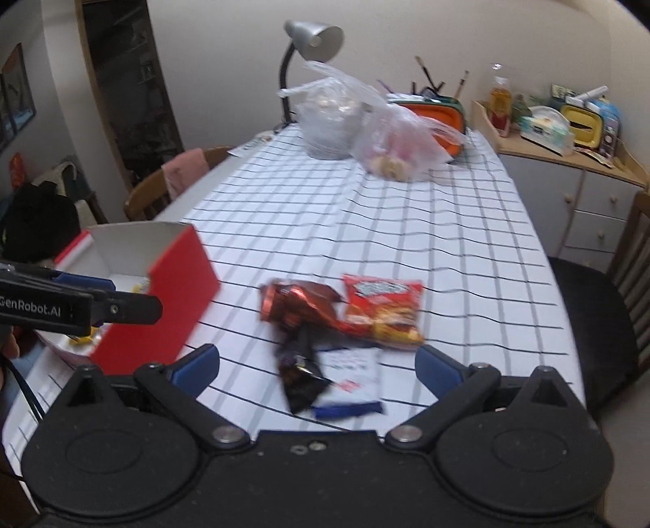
### Is the red chip bag at pixel (382, 308) wider than a width of 30 mm?
yes

### The desk lamp is the target. Which way does the box at pixel (165, 254) have to move in the image to reach it, right or left?
right

### Toward the box at pixel (165, 254): must the red chip bag at pixel (382, 308) shift left or right in the frame?
left

### In the picture, does the path from the red chip bag at pixel (382, 308) to the desk lamp go down or up?
up

### Versus the desk lamp, is the box at pixel (165, 254) closer or farther in camera depth?
closer

### In the camera image, is the box at pixel (165, 254) up or down from the desk lamp?
down

